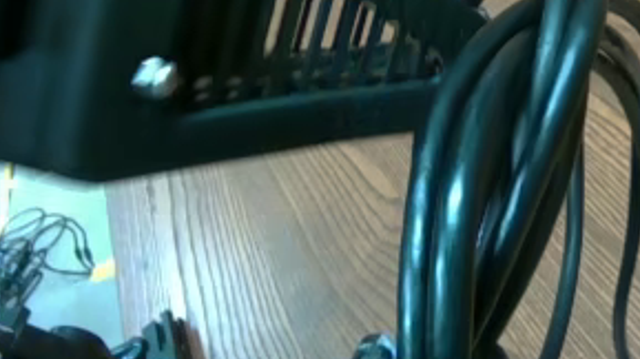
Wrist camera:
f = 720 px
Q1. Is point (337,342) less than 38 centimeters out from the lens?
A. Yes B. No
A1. B

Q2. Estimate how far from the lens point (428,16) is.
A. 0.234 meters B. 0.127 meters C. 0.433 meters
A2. B

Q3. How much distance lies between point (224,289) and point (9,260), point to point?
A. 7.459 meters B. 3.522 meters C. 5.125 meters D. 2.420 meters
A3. D

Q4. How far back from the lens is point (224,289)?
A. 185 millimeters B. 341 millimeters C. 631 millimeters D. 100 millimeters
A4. C

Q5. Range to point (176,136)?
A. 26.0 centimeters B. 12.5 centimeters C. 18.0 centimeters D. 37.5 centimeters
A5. B

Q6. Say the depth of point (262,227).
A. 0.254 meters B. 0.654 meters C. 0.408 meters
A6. B

